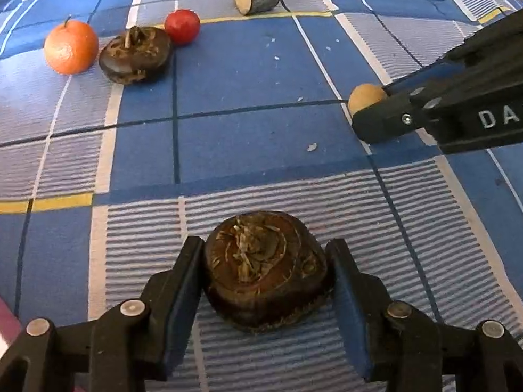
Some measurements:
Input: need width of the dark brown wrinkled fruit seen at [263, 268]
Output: 4.1 centimetres.
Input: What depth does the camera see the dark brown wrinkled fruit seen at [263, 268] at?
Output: 9.8 centimetres.
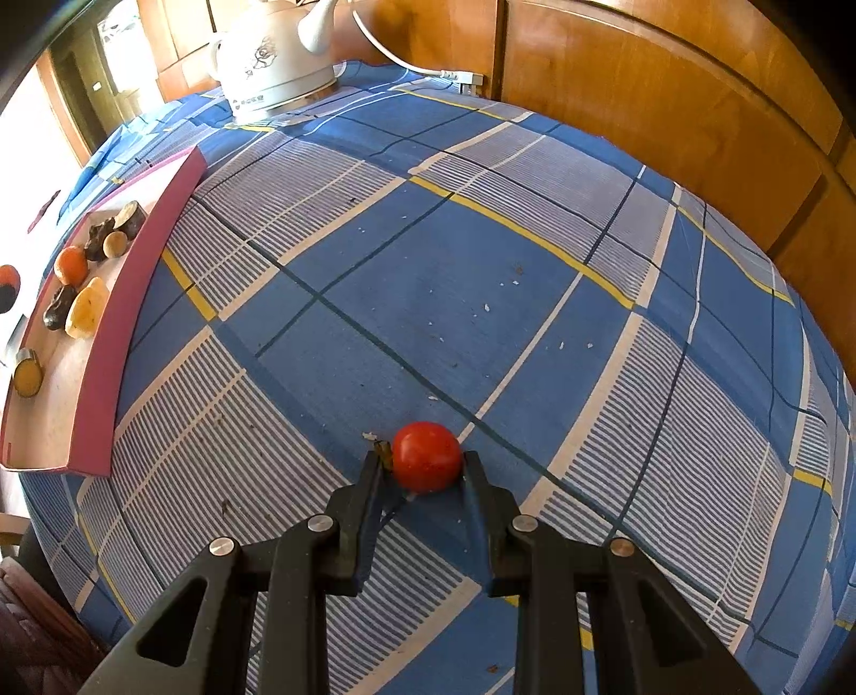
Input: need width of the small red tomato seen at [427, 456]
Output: 2.5 centimetres.
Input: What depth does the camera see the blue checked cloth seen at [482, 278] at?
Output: 16.2 centimetres.
